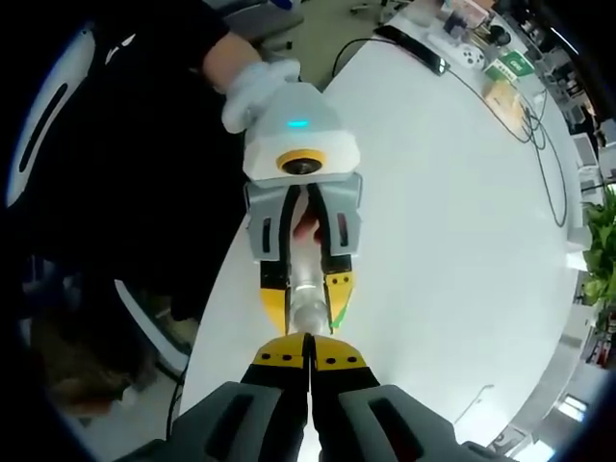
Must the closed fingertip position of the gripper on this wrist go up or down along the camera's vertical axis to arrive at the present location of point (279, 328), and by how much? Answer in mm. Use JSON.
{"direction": "down", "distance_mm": 21}

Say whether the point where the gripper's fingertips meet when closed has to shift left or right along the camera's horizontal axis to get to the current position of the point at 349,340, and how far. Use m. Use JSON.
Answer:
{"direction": "right", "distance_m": 0.029}

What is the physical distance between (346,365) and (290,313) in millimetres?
92

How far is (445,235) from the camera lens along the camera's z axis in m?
0.235

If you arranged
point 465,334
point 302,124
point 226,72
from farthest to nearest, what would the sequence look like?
point 465,334 → point 226,72 → point 302,124

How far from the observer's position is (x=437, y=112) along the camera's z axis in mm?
239

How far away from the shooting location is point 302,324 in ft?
0.479

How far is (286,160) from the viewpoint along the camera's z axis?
99 millimetres

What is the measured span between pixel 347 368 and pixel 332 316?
0.083 metres

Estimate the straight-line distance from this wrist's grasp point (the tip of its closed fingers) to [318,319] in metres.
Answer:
0.027

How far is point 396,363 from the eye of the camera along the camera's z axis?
22.8 centimetres

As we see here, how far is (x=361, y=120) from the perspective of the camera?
230mm

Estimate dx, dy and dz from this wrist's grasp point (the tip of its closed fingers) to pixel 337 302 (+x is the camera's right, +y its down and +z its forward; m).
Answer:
(0.005, -0.004, 0.027)

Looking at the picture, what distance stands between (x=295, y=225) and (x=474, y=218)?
259mm

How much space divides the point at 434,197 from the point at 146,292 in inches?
18.44

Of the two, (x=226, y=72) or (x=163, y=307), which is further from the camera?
(x=163, y=307)

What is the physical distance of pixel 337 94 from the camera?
0.229 meters

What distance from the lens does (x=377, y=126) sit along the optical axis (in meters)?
0.231

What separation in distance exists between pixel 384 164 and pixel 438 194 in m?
0.086

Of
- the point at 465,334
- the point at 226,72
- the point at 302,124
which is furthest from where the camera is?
the point at 465,334

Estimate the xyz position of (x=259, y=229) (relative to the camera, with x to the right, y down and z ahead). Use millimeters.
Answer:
(-45, -6, 154)

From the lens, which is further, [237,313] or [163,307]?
[163,307]

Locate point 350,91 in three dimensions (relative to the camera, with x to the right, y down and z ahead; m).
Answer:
(0.047, -0.203, 0.230)

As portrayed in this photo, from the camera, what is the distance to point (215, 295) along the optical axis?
0.216 meters

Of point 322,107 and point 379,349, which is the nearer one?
point 322,107

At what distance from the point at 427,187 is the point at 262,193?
0.207m

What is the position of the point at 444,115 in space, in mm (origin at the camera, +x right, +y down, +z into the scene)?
(205, -196, 239)
